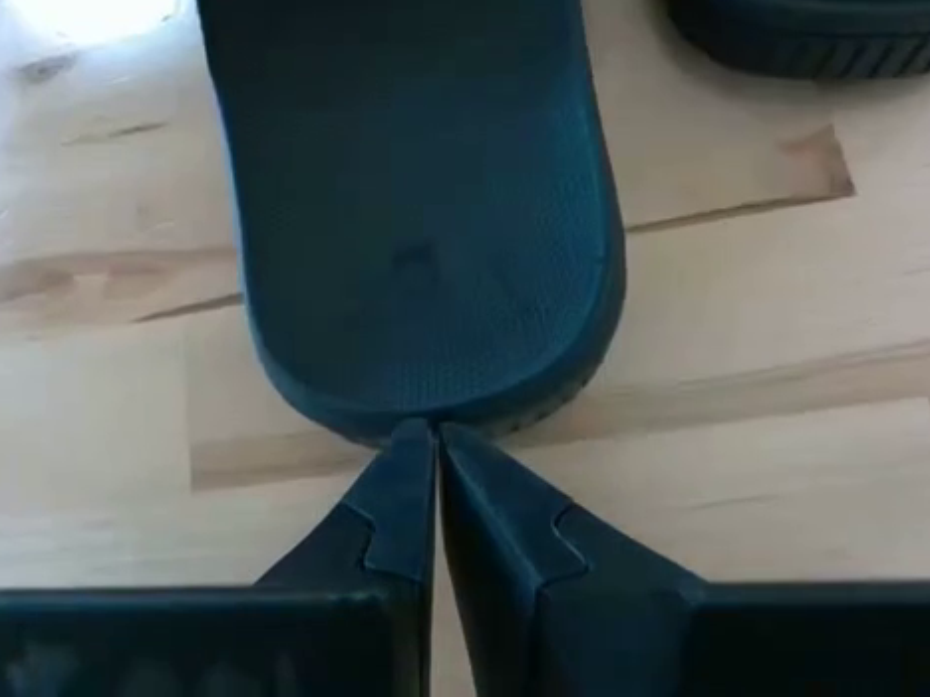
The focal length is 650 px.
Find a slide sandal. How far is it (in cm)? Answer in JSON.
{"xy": [434, 247], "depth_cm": 13.3}
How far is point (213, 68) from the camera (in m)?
0.156
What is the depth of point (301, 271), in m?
0.138
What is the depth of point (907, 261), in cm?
13.4
